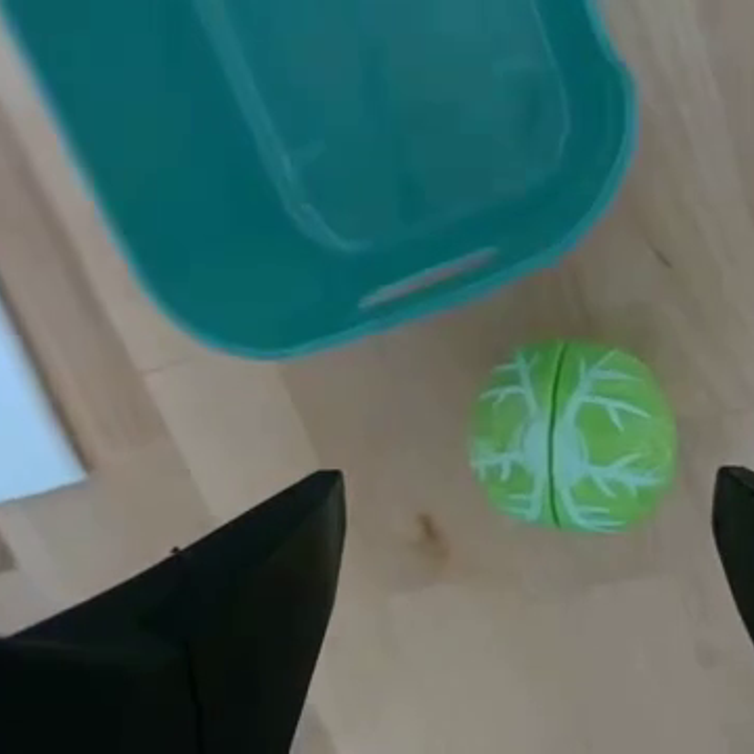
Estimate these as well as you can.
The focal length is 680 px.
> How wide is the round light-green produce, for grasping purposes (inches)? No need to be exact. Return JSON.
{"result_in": 2}
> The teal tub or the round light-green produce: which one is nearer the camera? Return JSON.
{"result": "round light-green produce"}
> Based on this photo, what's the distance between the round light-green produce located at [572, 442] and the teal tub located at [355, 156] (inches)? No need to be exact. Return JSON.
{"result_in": 4}
